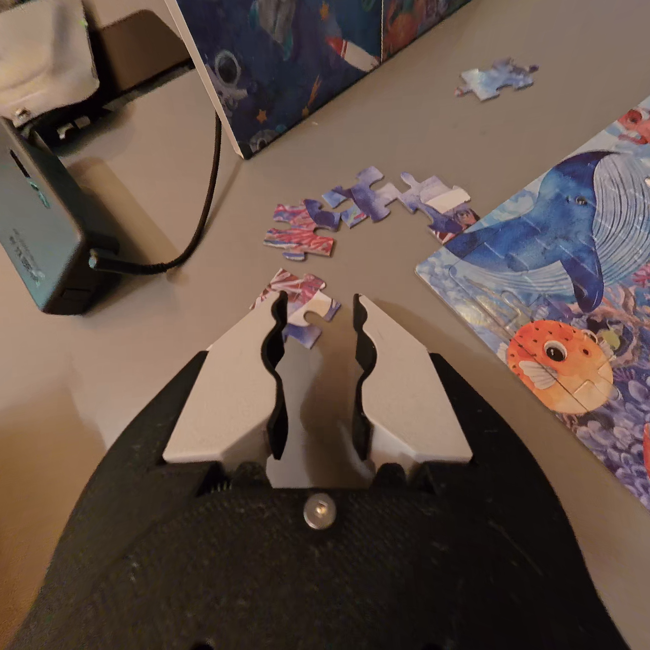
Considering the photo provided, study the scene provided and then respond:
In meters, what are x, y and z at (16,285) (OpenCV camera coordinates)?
(-0.207, -0.026, 0.183)

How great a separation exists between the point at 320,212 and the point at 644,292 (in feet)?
0.669

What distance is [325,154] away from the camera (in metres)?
0.208

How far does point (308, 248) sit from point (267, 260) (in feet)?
0.095

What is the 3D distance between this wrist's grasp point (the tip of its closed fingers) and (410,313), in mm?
54

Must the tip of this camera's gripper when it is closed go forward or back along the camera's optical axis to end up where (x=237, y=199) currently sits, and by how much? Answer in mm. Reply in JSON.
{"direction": "forward", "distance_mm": 46}

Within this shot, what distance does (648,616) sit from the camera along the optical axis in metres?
0.118

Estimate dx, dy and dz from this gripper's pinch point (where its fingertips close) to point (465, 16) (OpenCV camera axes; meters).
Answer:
(0.129, -0.269, 0.097)

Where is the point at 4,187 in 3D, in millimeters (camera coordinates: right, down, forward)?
(-198, -85, 168)

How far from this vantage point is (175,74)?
0.825ft

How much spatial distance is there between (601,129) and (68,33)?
44.8 centimetres

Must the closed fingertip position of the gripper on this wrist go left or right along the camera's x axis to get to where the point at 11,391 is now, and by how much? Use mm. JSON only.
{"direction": "left", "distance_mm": 186}

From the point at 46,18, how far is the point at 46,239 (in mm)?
270

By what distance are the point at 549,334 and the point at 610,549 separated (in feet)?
0.339

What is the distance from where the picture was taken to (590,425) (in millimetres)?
142

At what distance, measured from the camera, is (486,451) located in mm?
65

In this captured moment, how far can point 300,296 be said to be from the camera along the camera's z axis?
0.565 feet

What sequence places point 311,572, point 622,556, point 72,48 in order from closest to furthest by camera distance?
point 311,572 → point 622,556 → point 72,48

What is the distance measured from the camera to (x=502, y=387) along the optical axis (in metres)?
0.150

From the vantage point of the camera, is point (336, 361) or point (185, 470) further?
point (336, 361)

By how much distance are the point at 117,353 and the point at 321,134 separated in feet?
0.701

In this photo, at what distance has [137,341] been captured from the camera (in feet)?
0.551

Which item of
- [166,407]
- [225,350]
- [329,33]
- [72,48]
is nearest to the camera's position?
[166,407]

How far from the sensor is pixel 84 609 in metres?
0.039

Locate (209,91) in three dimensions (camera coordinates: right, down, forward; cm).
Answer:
(-7.3, -14.8, 17.2)
